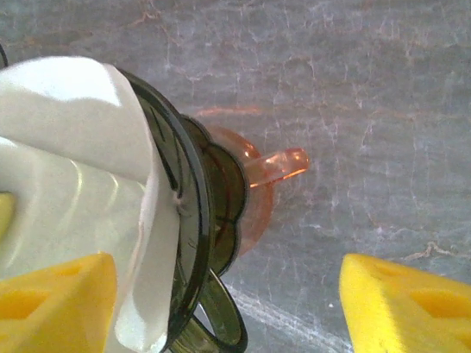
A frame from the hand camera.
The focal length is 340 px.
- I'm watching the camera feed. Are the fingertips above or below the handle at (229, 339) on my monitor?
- above
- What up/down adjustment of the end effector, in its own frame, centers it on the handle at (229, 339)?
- down: 1.7 in
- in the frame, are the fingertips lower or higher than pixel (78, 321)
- higher
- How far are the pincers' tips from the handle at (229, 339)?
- ~1.7 in
